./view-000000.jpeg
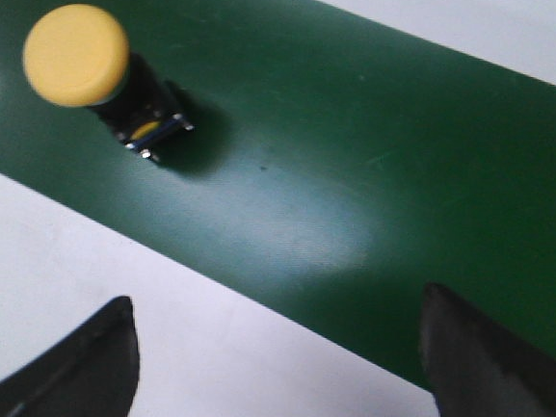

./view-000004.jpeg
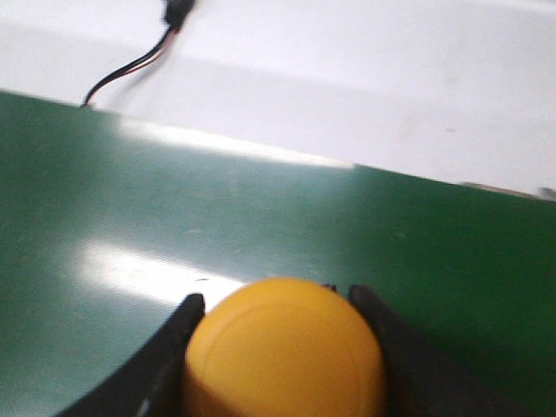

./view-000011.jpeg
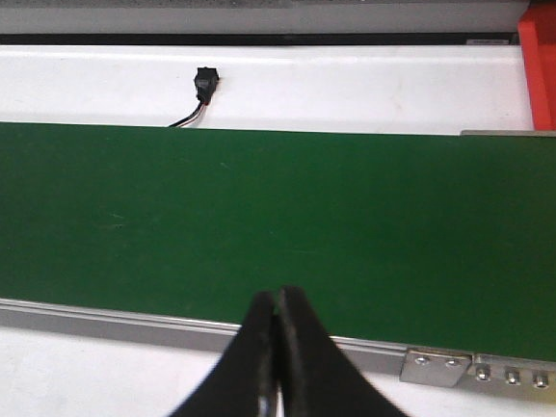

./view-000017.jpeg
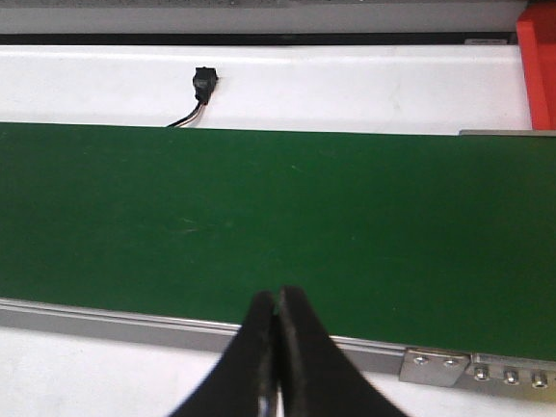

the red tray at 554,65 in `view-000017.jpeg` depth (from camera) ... 437mm
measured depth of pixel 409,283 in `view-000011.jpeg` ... 280mm
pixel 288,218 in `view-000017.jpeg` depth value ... 313mm
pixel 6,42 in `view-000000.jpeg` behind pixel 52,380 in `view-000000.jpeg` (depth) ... 177mm
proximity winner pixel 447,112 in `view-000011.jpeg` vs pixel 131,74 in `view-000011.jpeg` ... pixel 447,112 in `view-000011.jpeg`
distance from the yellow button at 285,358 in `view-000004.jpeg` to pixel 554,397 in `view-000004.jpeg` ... 160mm
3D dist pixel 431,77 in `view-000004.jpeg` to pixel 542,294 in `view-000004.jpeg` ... 157mm
